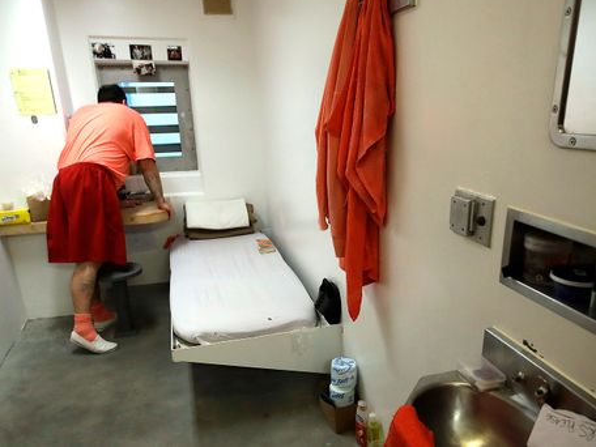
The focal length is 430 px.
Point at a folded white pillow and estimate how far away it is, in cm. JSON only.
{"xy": [217, 215], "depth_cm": 343.1}
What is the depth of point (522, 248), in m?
1.07
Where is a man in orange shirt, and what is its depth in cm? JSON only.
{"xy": [97, 203], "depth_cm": 255.9}
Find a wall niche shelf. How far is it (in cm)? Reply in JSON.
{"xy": [580, 313], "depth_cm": 92.0}
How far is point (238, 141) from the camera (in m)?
3.56
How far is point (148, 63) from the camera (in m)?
3.20
